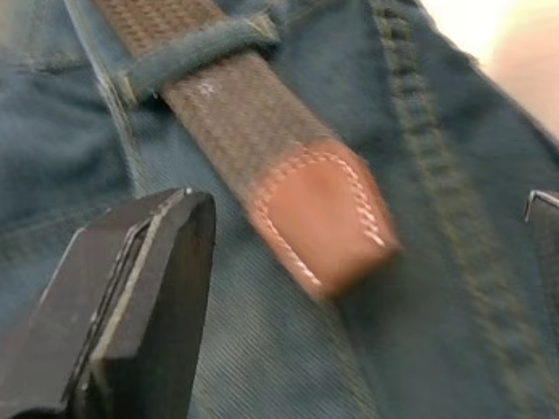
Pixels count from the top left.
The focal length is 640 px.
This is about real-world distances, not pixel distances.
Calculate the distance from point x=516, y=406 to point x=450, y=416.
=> about 0.5 in
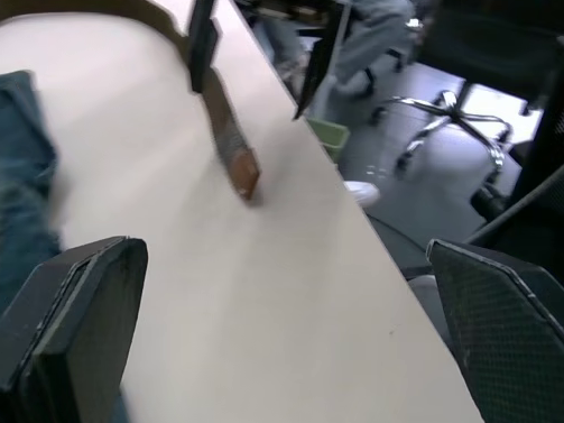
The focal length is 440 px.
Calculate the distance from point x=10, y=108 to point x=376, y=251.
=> about 12.3 in
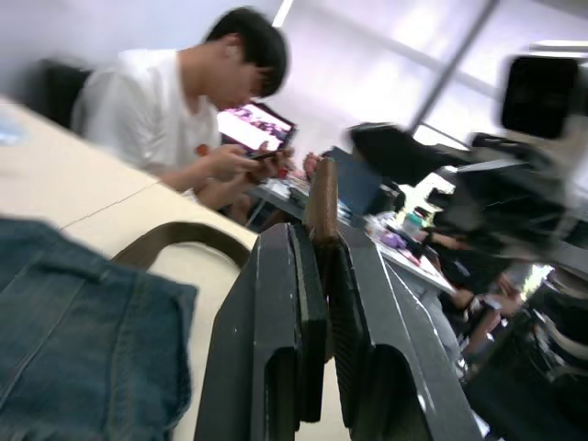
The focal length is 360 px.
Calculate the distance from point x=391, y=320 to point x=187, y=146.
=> about 40.1 in
